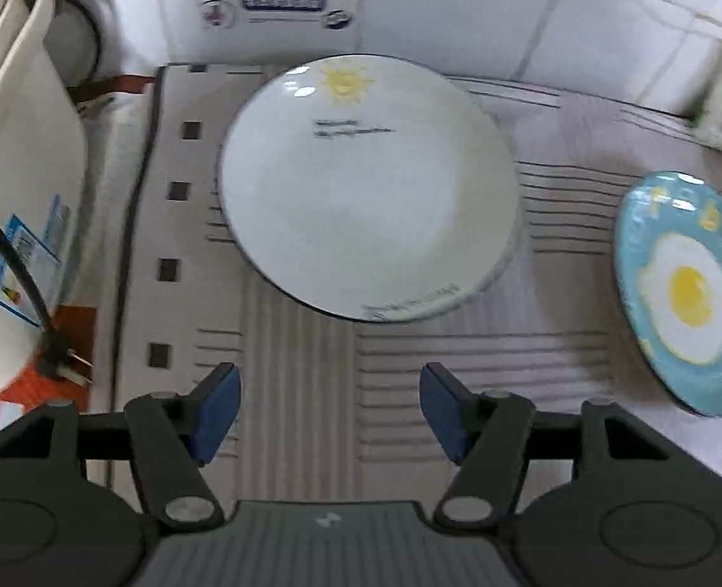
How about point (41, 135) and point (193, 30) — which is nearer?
point (41, 135)

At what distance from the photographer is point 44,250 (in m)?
0.236

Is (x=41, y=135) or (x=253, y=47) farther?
(x=253, y=47)

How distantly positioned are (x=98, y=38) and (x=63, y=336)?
238 millimetres

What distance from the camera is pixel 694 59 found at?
13.20 inches

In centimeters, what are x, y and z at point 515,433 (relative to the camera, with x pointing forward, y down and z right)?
(8.2, 2.6, 2.9)

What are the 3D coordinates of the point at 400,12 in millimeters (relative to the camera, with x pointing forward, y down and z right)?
(318, -213, 34)

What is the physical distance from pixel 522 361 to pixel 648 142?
0.896 feet

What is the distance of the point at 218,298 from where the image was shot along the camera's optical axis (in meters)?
0.298

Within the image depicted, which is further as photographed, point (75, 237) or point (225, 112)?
point (225, 112)

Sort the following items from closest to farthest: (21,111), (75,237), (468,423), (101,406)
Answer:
(468,423) < (21,111) < (101,406) < (75,237)

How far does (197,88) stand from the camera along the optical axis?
338 millimetres

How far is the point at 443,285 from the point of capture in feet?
0.967

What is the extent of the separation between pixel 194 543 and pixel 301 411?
234mm

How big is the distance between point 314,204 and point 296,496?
7.60 inches

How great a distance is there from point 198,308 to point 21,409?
0.491ft

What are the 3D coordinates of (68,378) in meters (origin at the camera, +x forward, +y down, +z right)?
(0.259, 0.057, -0.185)

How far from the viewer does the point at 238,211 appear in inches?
11.51

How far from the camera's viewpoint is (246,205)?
0.299 meters

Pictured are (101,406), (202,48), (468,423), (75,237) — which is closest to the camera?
(468,423)

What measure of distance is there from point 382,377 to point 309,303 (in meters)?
0.068

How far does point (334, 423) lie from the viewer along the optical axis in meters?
0.285

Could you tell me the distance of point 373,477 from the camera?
27.7 centimetres
